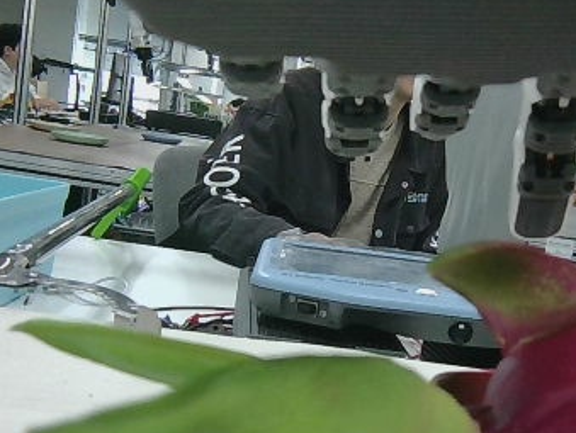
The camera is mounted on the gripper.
### What's the depth to the spot at pixel [265, 12]? [cm] No need to be exact. Say it as you would aloud.
nine centimetres

### i need the depth for the spot at pixel [367, 281]
[cm] No need to be exact. Say it as you would aloud.
fifty-eight centimetres

### Let me know the depth of the spot at pixel [102, 355]. [cm] No need to be exact. Say it as you would aloud.
thirteen centimetres

### please estimate depth for the spot at pixel [172, 201]
[cm] No need to be exact. Say it as you would aloud.
one hundred forty centimetres

### So which is further, the spot at pixel [96, 340] or the spot at pixel [265, 163]?
the spot at pixel [265, 163]

### Is the spot at pixel [410, 4] less than 4 centimetres away from where the picture was taken?
no

